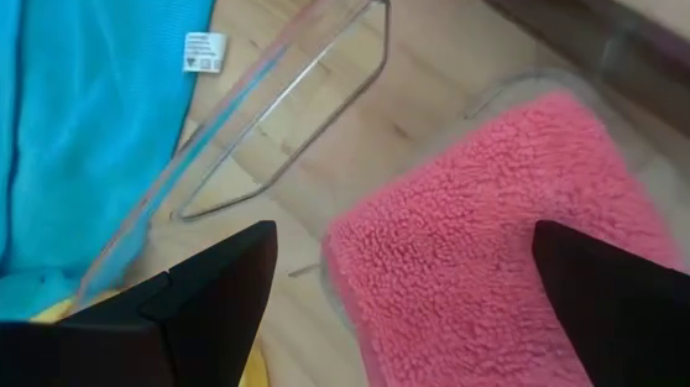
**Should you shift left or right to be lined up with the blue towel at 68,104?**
left

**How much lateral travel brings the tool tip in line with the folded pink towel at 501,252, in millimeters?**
right by 28

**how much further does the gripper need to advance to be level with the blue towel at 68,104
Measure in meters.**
0.150

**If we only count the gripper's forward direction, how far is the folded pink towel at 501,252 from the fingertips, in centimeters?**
0.9

